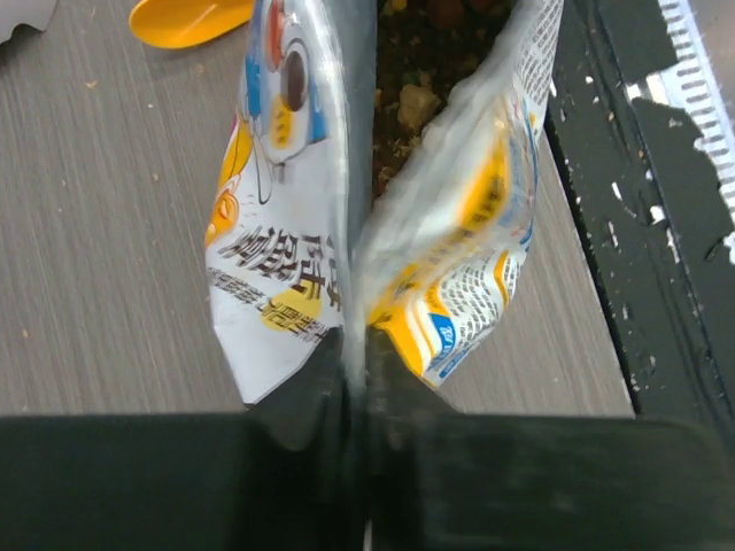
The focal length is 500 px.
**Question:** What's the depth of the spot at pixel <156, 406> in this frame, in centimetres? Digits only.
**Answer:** 36.7

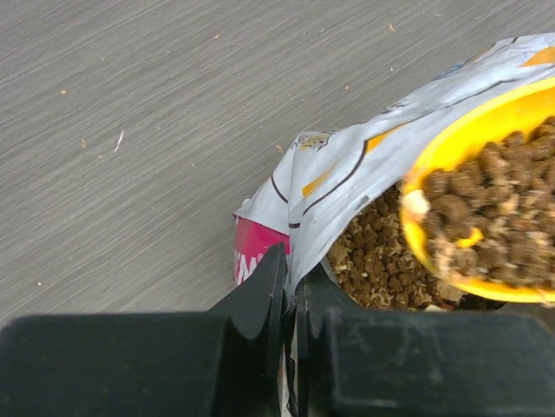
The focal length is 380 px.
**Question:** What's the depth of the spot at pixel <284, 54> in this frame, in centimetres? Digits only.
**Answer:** 42.2

